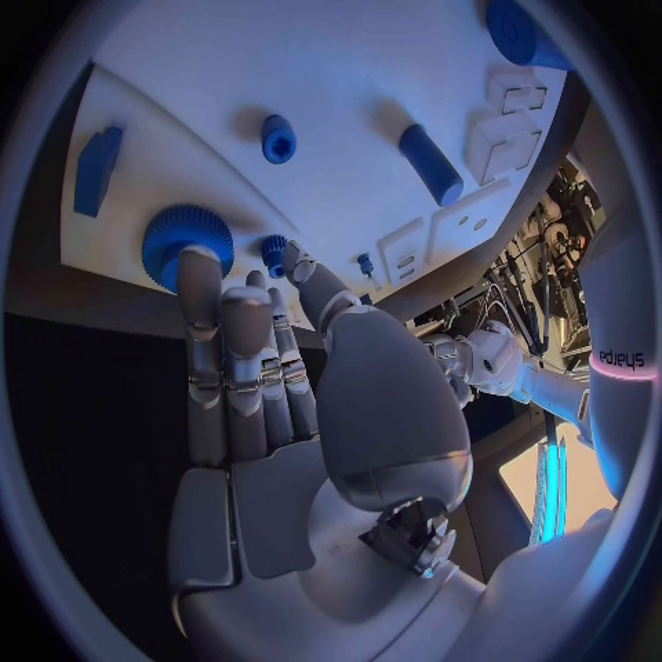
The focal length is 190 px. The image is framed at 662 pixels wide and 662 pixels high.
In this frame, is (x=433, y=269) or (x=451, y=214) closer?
(x=451, y=214)

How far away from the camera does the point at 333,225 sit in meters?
0.14

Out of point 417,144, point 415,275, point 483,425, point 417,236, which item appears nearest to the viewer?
point 417,144

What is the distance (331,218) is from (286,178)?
4.8 cm

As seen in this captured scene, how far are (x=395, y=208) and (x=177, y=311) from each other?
0.22 meters

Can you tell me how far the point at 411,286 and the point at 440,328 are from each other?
1385 mm

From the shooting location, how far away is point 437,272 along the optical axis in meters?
0.32

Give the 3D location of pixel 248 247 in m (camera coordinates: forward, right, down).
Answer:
(0.126, -0.058, -0.050)

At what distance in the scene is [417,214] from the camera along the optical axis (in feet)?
0.50

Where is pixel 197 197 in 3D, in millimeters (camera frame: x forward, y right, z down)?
(78, -71, -59)

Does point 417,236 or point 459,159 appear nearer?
point 459,159

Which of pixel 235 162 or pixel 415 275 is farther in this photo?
pixel 415 275

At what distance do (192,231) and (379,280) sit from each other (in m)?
0.23

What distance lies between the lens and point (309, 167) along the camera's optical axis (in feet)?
0.29

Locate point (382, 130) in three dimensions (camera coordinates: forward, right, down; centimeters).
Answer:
(7.8, 3.2, -9.0)

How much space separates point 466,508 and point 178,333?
8.186 ft

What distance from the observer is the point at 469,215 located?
6.40 inches

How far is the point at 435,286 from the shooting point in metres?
0.40

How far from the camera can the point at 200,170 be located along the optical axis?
0.220 ft

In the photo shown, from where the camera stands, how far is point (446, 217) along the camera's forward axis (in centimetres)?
15.8

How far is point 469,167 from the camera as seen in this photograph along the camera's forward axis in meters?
0.11

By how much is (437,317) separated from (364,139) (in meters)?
1.72

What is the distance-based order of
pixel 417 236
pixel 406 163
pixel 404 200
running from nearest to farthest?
1. pixel 406 163
2. pixel 404 200
3. pixel 417 236
